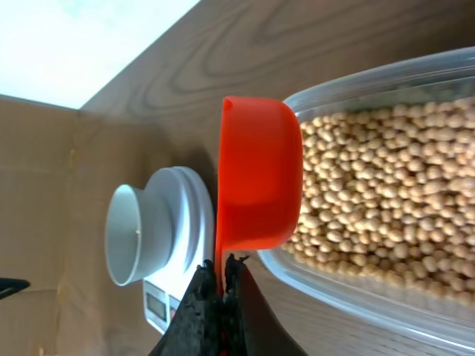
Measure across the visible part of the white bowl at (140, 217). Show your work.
True span ~ 9.9 cm
Edge pixels: (138, 190), (138, 279)
Span in pixels = 279 - 190 = 89 px
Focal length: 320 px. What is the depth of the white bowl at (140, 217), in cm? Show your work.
Distance = focal length * true span / span in pixels = 320 * 9.9 / 89 = 35.6 cm
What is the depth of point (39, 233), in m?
1.034
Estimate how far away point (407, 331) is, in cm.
13.7
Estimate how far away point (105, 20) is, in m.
0.530
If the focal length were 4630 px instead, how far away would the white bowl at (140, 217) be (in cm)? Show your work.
Distance = focal length * true span / span in pixels = 4630 * 9.9 / 89 = 515.0 cm
